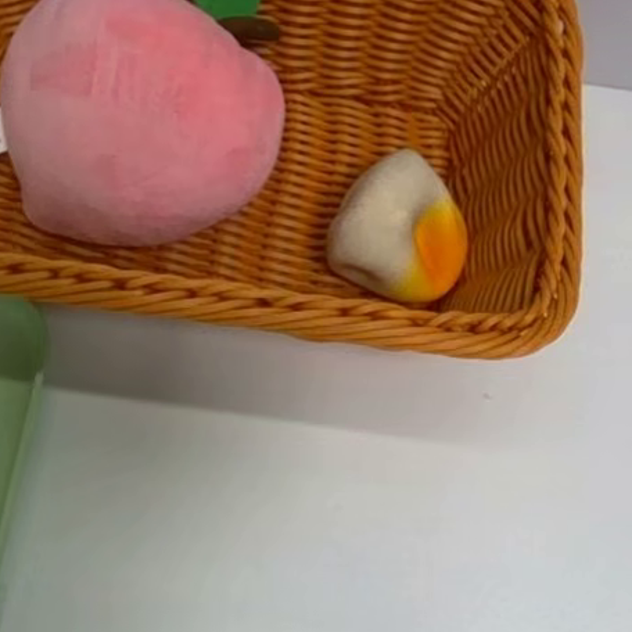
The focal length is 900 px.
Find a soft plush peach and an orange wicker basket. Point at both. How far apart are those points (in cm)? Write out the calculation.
Soft plush peach: at (139, 99), depth ≈ 34.4 cm
Orange wicker basket: at (422, 57), depth ≈ 43.3 cm
Gap across the image ≈ 13.2 cm
Depth gap = 43.3 − 34.4 = 8.9 cm
Distance = √(gap across the image² + depth gap²) = √(13.2² + 8.9²) = 15.9 cm
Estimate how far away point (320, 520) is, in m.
0.381
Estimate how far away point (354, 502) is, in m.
0.384
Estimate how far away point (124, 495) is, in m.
0.381
